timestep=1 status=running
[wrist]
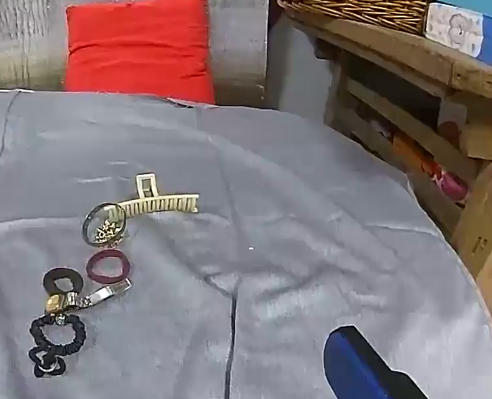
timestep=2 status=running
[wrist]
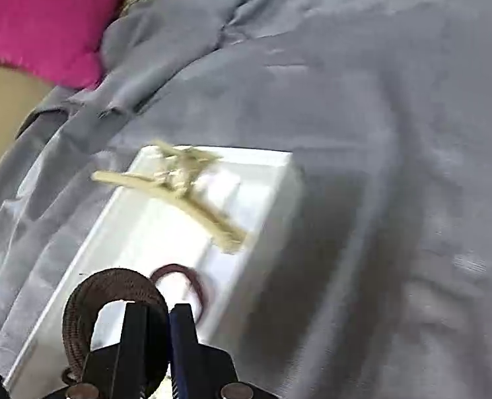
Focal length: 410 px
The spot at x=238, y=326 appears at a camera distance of 0.237m.
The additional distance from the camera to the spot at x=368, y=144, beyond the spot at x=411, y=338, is 0.097m.
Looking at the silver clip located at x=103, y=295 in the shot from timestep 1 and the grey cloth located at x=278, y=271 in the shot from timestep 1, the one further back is the grey cloth.
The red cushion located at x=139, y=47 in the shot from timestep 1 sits 1.019m from the camera.
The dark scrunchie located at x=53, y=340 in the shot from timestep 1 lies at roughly 0.346m from the camera.
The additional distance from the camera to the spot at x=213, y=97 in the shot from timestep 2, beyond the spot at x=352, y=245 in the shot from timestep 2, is 0.174m.
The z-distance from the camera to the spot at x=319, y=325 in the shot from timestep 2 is 0.227m.
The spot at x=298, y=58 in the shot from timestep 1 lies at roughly 1.276m from the camera.
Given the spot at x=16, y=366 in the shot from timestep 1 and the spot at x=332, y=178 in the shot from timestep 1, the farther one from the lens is the spot at x=332, y=178 in the shot from timestep 1.
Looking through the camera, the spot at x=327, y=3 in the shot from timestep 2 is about 0.487m away.
